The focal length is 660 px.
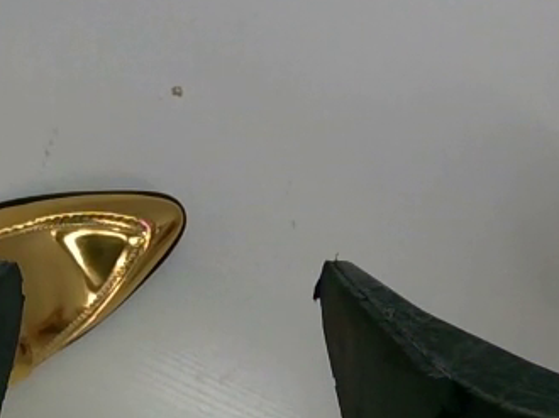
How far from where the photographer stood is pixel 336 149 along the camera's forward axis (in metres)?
0.513

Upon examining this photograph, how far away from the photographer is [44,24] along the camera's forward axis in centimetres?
42.7

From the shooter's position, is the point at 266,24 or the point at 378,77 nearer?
the point at 266,24

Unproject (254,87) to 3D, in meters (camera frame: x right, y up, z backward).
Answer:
(-0.019, 0.090, -0.491)

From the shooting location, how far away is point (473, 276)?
1.808 ft

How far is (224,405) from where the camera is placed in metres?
0.436

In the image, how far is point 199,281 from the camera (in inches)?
17.44

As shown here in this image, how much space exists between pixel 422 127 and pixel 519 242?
12.8 cm

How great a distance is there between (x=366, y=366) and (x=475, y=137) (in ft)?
1.618

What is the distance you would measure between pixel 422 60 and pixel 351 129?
0.101 m

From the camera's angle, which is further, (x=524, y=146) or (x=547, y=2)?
(x=547, y=2)

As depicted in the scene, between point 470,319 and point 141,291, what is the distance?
26.7cm

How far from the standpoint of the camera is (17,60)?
1.357 feet

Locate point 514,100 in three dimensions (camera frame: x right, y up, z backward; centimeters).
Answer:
(20.4, 9.6, -61.0)

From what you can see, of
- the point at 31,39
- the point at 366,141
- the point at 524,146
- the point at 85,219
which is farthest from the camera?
the point at 524,146

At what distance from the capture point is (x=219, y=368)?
1.439ft

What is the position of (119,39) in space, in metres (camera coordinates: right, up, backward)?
(-0.111, 0.118, -0.449)

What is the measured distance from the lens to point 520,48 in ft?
2.056

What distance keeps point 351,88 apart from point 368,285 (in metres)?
0.422

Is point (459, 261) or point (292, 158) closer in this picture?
point (292, 158)

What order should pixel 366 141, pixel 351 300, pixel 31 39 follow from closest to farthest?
1. pixel 351 300
2. pixel 31 39
3. pixel 366 141

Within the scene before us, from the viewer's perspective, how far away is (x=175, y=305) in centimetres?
43.2

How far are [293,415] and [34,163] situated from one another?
0.793ft
